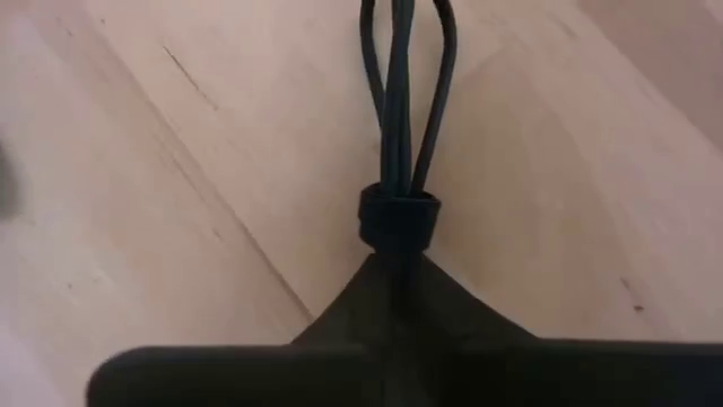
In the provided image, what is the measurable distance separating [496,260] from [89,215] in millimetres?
124

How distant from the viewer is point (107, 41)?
106 mm

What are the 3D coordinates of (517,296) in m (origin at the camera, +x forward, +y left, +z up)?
(0.103, -0.045, -0.026)

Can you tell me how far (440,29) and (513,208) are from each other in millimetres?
52

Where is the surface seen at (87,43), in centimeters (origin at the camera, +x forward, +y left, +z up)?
(10.7, 8.0, 4.8)

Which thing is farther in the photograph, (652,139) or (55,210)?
(55,210)

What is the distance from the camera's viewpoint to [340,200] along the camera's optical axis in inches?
4.13

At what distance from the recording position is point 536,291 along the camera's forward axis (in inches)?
4.02

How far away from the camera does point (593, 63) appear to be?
0.306ft

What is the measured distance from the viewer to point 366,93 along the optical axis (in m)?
0.10

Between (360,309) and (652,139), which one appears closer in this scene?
(360,309)

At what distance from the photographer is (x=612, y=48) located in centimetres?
9.2

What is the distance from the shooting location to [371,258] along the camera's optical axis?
10.0 cm

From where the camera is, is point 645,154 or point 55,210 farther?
point 55,210

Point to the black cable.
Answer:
(398,68)

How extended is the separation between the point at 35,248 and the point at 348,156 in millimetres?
107

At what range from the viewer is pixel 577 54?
0.09 metres

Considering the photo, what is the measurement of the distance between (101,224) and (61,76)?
46 millimetres
